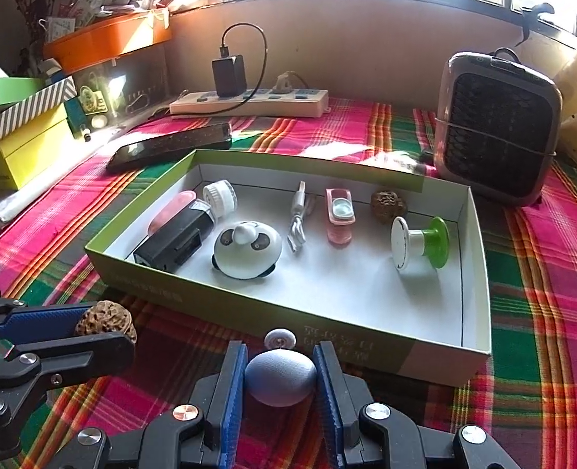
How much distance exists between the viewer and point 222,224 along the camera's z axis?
9.76 inches

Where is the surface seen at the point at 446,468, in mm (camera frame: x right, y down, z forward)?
(41, 57, 57)

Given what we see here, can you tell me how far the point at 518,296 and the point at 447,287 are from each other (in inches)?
2.33

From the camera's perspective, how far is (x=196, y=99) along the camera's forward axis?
0.485 meters

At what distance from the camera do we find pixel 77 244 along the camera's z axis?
24.9 cm

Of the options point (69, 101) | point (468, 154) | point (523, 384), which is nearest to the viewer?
point (523, 384)

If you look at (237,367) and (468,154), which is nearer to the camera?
(237,367)

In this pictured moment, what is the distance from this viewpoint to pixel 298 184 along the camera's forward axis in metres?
0.270

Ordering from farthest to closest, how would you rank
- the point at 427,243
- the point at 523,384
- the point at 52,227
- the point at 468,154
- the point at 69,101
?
the point at 69,101 > the point at 52,227 > the point at 468,154 > the point at 427,243 > the point at 523,384

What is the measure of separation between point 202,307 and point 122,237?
0.321ft

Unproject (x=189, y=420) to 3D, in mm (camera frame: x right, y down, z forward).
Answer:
(-25, 47, 69)

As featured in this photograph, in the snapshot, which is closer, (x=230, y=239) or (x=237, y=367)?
(x=237, y=367)

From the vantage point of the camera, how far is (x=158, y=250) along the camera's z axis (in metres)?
0.191

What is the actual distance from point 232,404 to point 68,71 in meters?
0.701

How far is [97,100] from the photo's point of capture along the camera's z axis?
1.722 ft

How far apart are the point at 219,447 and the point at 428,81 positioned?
0.575m

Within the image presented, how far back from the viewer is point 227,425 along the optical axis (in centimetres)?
7.1

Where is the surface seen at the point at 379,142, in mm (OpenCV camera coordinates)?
(110, -113, 368)

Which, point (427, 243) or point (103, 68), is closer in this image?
point (427, 243)

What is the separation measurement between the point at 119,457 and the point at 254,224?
16.6 centimetres

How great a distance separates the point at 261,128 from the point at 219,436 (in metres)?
0.398

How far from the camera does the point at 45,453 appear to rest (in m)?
0.107

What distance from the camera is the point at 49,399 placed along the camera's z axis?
0.442 feet
